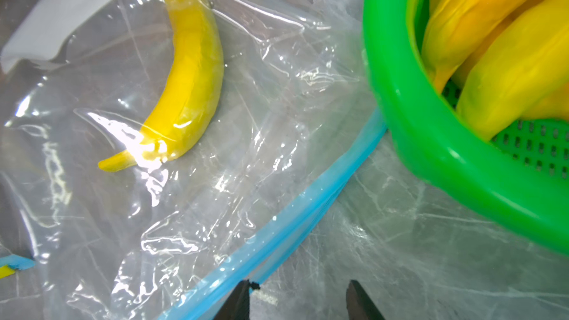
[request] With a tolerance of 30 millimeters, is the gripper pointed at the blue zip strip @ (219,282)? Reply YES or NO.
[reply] NO
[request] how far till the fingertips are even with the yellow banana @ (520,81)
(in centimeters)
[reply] 4 centimeters
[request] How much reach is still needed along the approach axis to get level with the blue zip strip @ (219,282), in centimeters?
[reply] 3 centimeters
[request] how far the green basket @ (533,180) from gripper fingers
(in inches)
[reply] 3 inches
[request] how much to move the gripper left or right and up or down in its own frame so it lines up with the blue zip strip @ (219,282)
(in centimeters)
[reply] 5 centimeters left, 4 centimeters down
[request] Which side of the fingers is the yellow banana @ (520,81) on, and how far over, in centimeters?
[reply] 9 centimeters right
